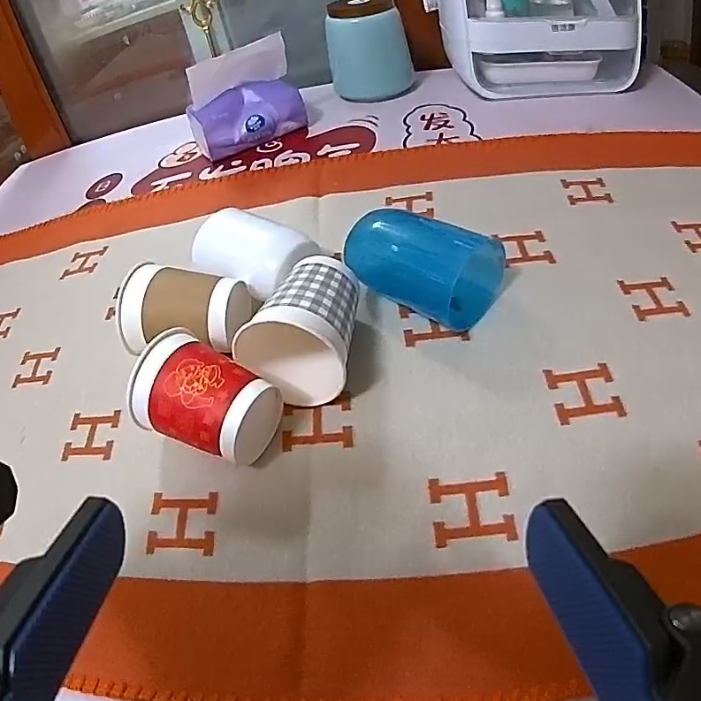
1. Within the frame, could more equal-width items be lined up side by side to the right of the brown-sleeved cup near (183, 308) than to its left?
(a) no
(b) yes
(b) yes
2. If this photo were flipped horizontally, left to right, would the checked cup near (302, 328) be on the left or right side of the blue plastic cup near (426, 268)?
(a) right
(b) left
(a) right
3. If the blue plastic cup near (426, 268) started tipping sideways toward the checked cup near (302, 328), which side of the blue plastic cup near (426, 268), left or right as the camera sees it, would need a brace?
(a) right
(b) left
(b) left
4. Suppose the arm on whichever side of the frame is closer handles the red paper cup near (205, 396). Is that the left-side arm?
(a) no
(b) yes
(b) yes
